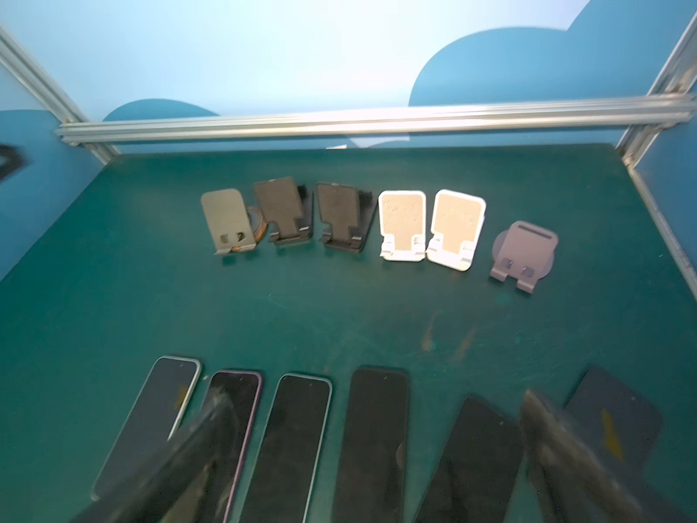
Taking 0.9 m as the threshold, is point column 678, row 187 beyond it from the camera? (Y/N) N
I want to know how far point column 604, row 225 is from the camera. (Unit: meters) 0.430 m
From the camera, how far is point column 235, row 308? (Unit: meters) 0.479 m
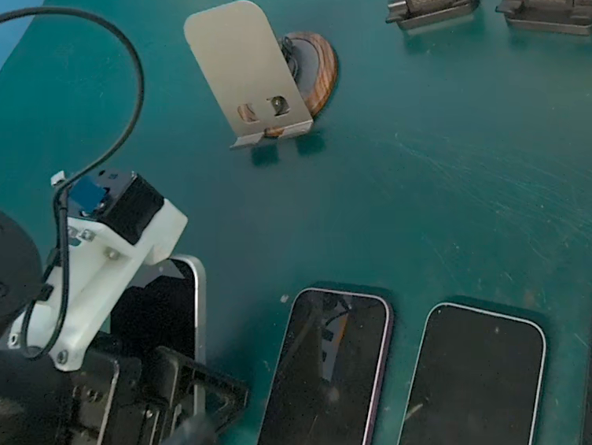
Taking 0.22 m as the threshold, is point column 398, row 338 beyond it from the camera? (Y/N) Y
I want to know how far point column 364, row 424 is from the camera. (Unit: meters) 0.318 m
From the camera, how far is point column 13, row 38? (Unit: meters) 0.758 m
